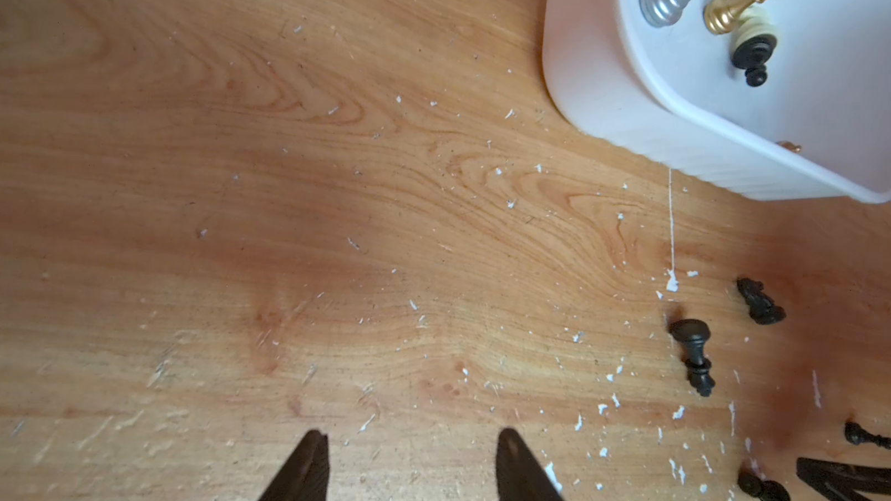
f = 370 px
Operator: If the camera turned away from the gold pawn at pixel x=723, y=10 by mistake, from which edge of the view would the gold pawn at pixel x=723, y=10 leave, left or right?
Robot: Right
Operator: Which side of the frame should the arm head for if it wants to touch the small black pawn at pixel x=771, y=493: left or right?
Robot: Right
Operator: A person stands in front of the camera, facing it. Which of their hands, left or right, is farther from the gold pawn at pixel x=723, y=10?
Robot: Right
